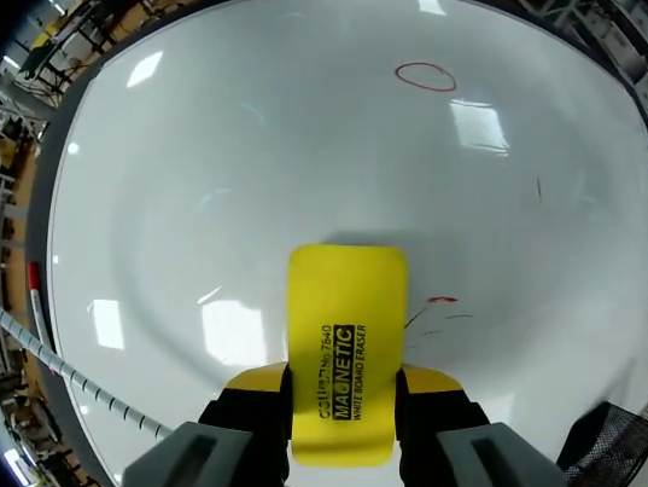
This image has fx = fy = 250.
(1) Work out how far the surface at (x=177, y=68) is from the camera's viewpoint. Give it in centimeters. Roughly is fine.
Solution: 15
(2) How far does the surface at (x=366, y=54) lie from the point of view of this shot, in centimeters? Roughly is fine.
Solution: 14
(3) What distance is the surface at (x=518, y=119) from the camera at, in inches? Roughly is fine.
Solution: 5
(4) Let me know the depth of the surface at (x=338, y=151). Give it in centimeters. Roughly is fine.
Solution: 13
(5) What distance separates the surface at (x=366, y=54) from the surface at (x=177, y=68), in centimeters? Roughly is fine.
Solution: 16
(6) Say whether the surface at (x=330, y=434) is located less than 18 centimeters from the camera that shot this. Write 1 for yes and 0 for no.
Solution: 1
